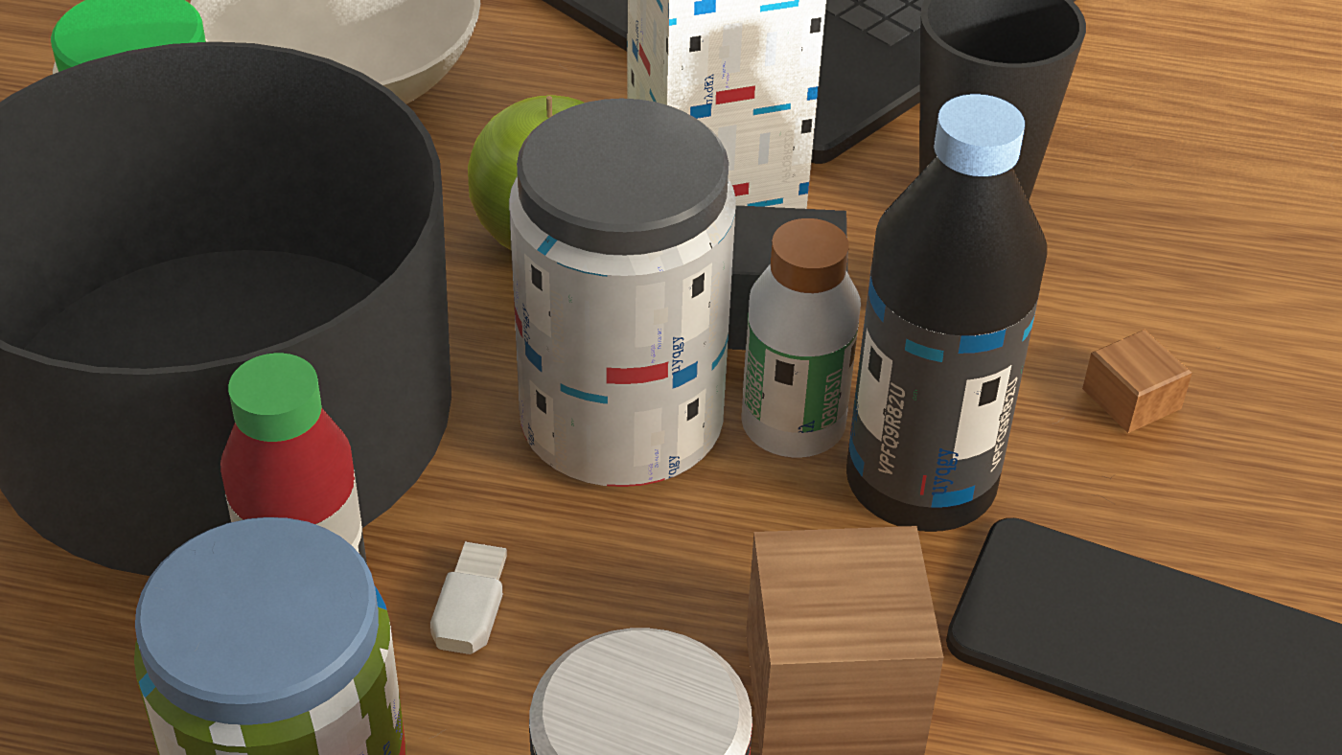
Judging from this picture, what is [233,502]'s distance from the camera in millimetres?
681

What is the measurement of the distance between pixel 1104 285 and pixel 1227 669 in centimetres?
22.4

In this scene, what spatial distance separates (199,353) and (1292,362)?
48.0 cm

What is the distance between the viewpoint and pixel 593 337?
73.1 centimetres

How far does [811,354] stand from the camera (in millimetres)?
768

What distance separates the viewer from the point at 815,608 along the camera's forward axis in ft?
2.223

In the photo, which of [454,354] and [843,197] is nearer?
[454,354]

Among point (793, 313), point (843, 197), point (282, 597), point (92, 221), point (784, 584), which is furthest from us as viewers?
point (843, 197)

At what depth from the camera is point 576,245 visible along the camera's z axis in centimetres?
70.7

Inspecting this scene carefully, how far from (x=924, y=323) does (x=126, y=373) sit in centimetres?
28.5

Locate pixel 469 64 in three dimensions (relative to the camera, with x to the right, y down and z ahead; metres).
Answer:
(-0.105, -0.162, 1.003)

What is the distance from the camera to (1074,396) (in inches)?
33.06

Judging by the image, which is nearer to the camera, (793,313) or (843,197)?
(793,313)

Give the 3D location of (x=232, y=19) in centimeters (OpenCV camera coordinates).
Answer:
(-22.3, -18.2, 98.5)

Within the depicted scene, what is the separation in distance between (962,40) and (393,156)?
10.78 inches

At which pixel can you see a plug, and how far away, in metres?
[469,600], 0.738 metres

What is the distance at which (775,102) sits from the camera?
2.751 ft

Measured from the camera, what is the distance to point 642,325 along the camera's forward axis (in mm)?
726
